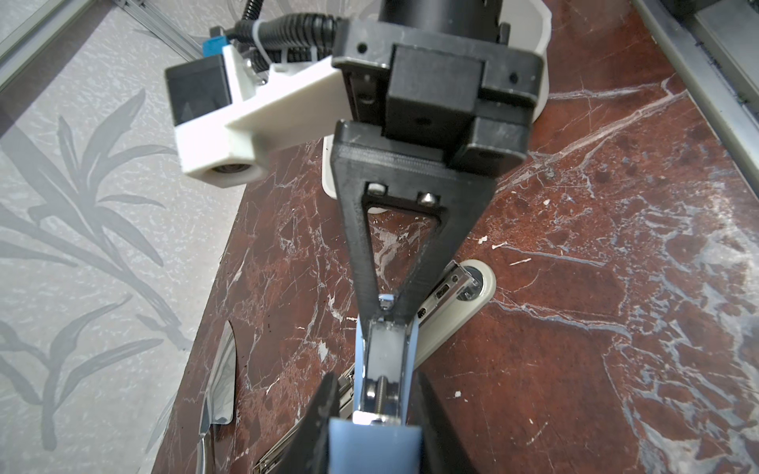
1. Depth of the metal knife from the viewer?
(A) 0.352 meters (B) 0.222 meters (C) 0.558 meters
A
